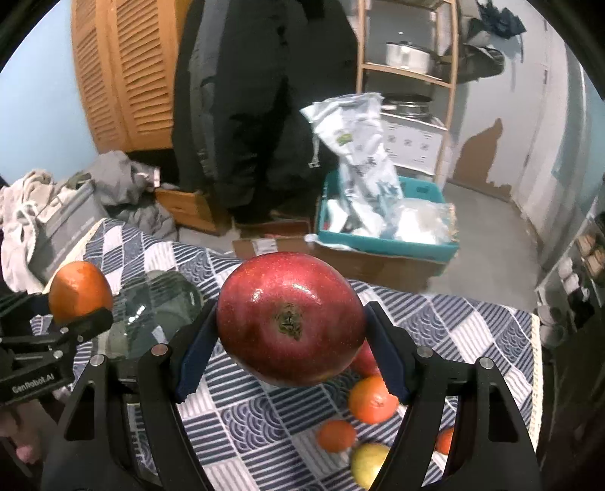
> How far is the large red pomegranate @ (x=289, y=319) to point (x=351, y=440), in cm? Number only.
24.0
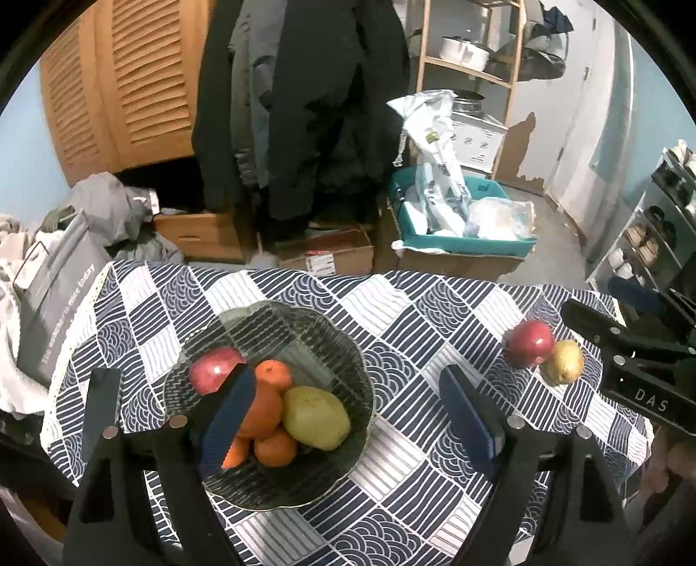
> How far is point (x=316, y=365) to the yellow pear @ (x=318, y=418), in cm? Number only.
9.7
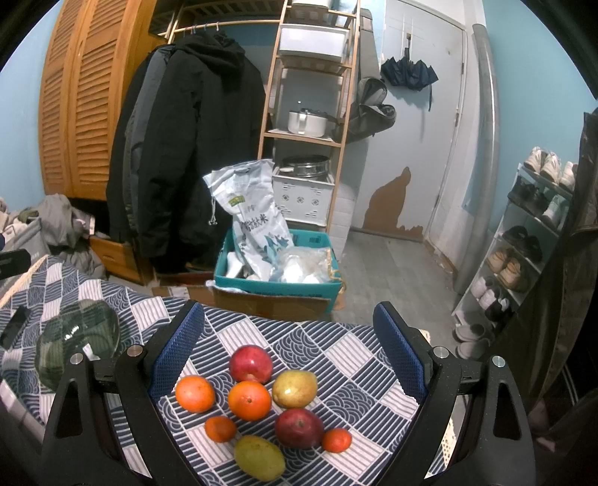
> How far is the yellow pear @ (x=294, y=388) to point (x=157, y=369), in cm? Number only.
29.0
